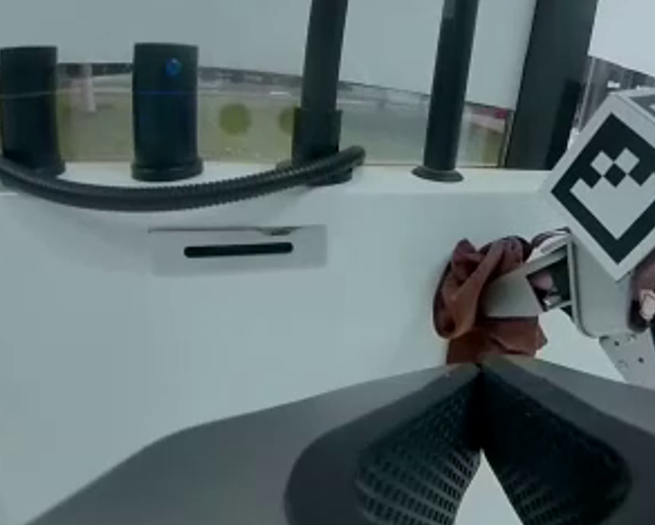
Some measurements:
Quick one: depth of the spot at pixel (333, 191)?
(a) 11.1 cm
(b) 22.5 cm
b
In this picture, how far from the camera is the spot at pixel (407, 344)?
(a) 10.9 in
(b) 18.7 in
a
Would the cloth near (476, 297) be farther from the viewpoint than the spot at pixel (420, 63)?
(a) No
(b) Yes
a
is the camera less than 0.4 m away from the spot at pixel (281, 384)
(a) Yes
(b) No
a
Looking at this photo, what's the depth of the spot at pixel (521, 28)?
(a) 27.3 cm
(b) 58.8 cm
b
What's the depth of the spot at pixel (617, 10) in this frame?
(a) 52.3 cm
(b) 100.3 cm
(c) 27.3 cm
a
